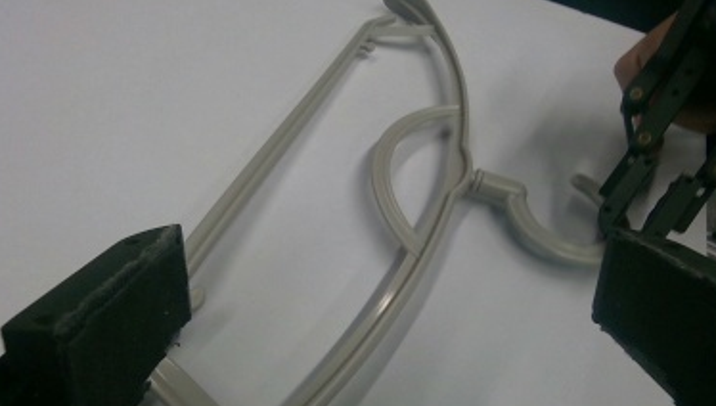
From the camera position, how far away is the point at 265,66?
0.292 m

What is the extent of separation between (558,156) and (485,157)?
5.3 centimetres

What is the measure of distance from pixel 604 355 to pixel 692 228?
110 millimetres

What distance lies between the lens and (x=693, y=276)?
0.221 feet

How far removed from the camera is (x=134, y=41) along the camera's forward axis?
288mm

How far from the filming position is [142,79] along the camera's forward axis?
26.2cm

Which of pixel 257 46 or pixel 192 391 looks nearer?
pixel 192 391

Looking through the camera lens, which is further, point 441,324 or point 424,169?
point 424,169

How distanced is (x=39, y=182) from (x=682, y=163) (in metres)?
0.380

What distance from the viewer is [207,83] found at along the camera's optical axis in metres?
0.269

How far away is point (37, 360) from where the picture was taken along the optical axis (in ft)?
0.172

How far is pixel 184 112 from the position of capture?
247mm

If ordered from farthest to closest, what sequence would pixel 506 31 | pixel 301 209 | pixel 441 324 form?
pixel 506 31, pixel 301 209, pixel 441 324

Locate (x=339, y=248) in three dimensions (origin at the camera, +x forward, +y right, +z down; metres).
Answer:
(0.199, -0.009, 0.022)

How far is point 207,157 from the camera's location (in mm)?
225

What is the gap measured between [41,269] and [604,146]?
0.327m

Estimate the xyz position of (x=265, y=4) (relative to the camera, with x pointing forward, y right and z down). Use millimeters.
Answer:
(350, -78, -166)
